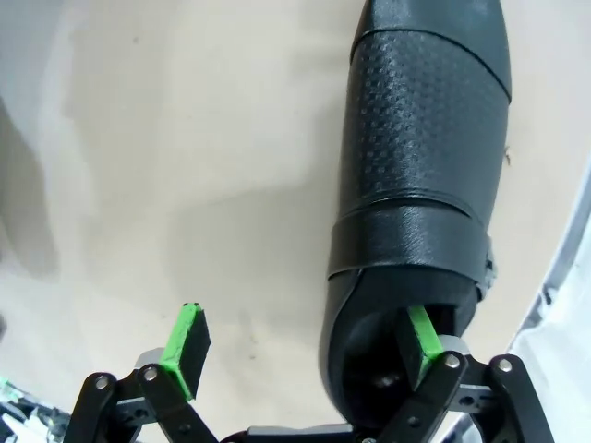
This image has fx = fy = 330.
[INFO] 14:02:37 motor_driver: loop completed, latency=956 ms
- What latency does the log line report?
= 956 ms
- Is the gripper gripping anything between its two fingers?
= No, nothing is gripped
- Based on this photo, what's the distance between the shoe at (425, 165) and the point at (358, 105) in centimeters?
= 3.9
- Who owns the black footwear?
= Can't tell from the photo
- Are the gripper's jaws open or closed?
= The gripper's jaws are open, with a wide gap between them.
